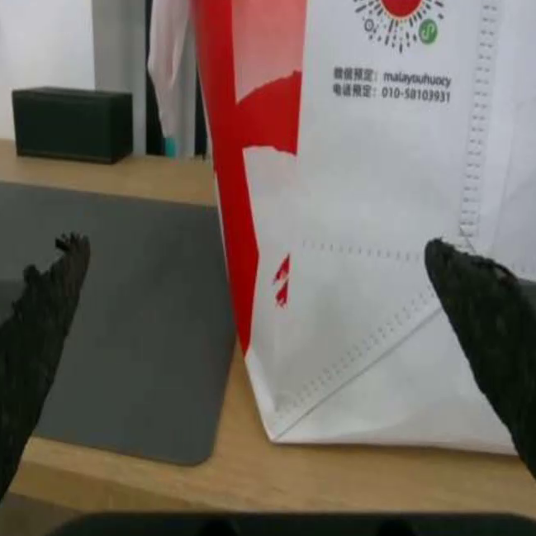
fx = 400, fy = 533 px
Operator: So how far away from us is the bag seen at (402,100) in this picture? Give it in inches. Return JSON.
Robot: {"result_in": 7.8}
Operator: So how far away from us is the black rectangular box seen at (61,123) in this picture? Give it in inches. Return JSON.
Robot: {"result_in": 30.4}
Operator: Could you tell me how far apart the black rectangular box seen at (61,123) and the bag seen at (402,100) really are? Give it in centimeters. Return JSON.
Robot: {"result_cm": 71.2}
